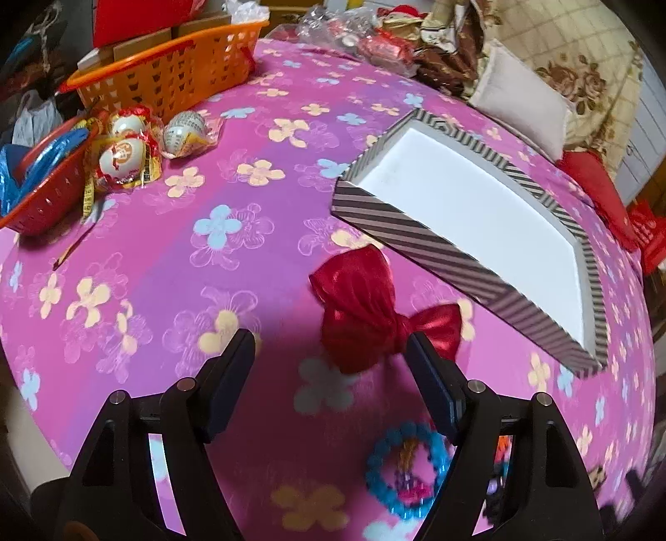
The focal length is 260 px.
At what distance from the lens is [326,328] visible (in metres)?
0.141

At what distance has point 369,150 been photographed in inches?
7.68

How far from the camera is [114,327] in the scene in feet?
0.413

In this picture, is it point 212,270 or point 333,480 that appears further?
point 212,270

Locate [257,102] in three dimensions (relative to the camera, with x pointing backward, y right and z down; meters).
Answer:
(-0.293, -0.100, -0.237)

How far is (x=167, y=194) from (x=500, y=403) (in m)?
0.261

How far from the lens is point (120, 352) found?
119mm

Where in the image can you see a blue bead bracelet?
[408,475]

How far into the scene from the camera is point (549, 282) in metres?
0.212

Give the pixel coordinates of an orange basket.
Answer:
(167, 71)

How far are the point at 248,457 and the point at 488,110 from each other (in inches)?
38.12

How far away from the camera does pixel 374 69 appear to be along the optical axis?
19.26 inches

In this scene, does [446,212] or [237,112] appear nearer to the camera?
[446,212]

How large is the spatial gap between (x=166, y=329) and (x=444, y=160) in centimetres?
33.3

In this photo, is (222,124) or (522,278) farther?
(222,124)

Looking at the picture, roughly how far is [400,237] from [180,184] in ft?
0.640

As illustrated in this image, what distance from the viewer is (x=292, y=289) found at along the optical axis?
164mm

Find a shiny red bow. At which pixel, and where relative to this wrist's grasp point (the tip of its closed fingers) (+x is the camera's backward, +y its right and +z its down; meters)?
(366, 310), offset (-0.008, 0.021, -0.014)

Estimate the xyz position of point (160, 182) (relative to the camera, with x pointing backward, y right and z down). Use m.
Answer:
(-0.194, -0.161, -0.086)

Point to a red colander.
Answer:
(42, 187)

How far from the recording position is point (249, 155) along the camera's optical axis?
0.226 metres

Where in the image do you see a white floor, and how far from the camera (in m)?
(470, 204), 0.242 m
